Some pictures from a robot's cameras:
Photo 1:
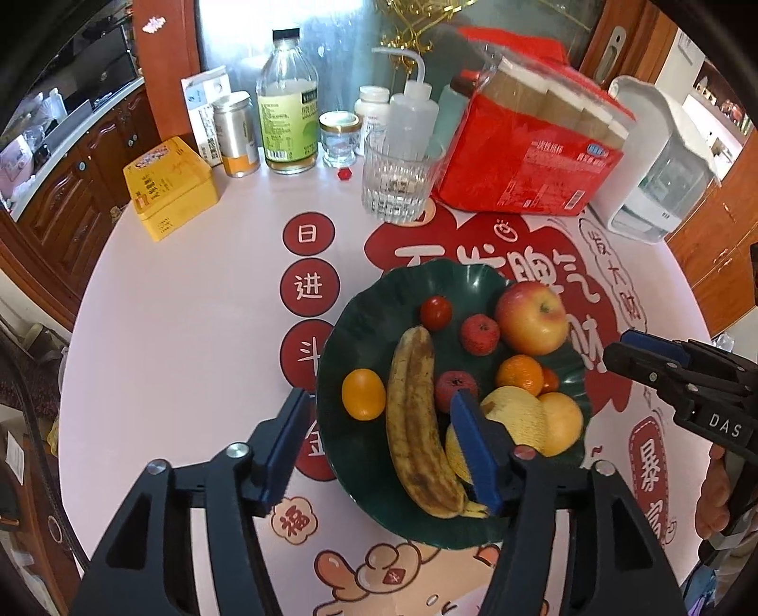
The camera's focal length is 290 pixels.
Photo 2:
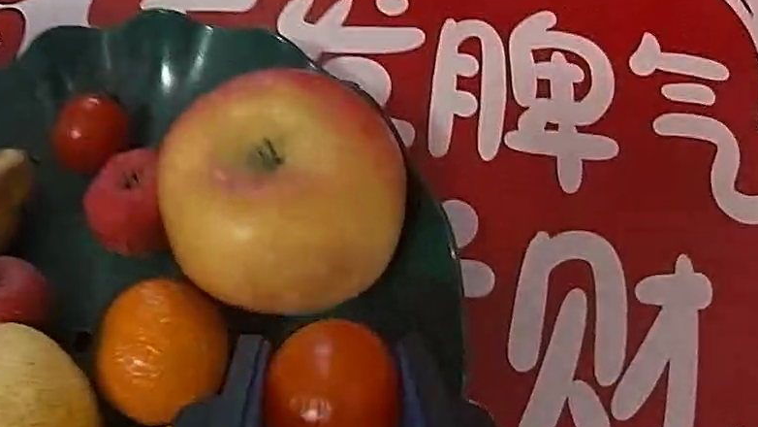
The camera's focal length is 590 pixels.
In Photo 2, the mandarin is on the left.
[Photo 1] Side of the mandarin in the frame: right.
